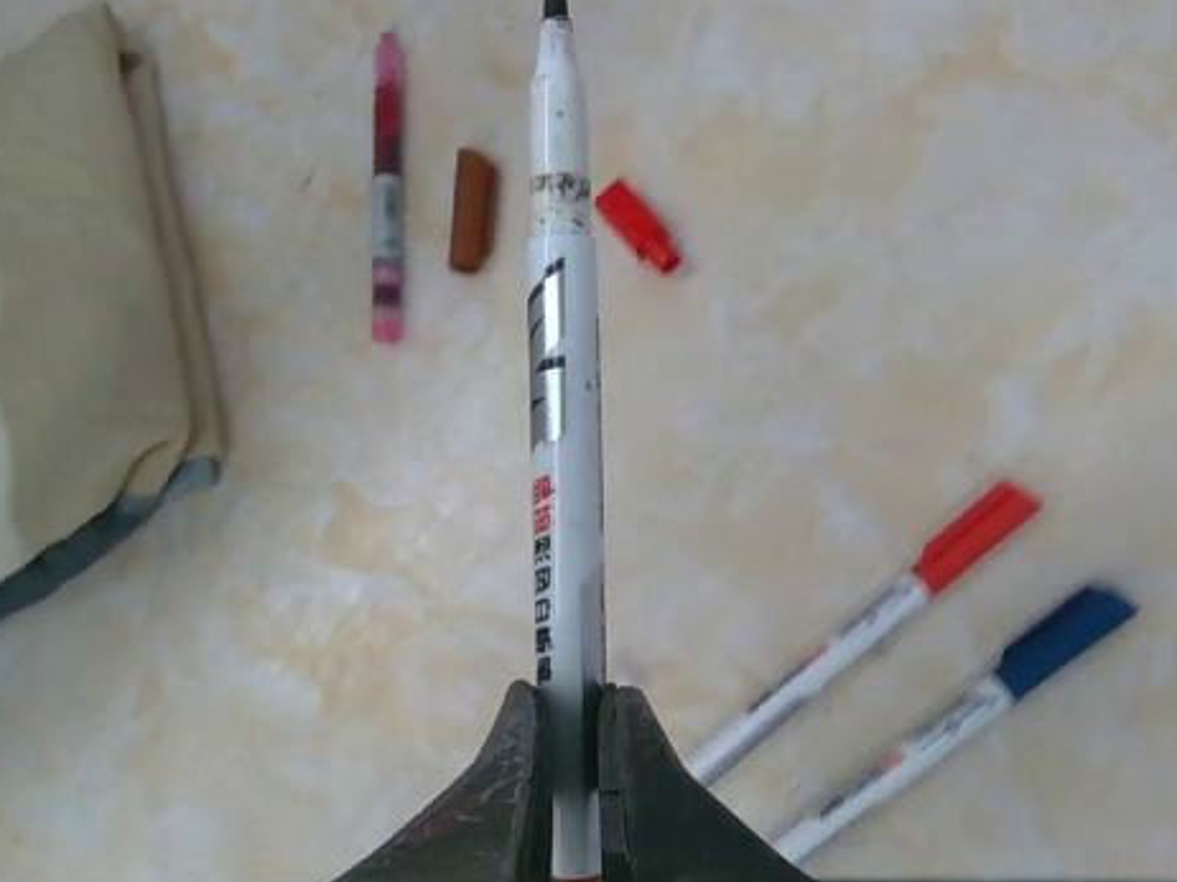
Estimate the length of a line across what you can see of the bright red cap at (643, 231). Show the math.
Real span ≈ 3.5 cm
Edge pixels: (603, 191), (677, 265)
Span in the image = sqrt((677 - 603)^2 + (265 - 191)^2) = 105 px
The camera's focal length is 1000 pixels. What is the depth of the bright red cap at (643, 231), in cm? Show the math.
Depth = focal length * real span / span in the image = 1000 * 3.5 / 105 = 33.3 cm
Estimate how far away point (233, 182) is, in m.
0.375
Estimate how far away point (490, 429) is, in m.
0.336
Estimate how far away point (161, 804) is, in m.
0.351
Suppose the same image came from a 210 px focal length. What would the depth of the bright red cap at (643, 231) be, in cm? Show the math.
Depth = focal length * real span / span in the image = 210 * 3.5 / 105 = 7.0 cm
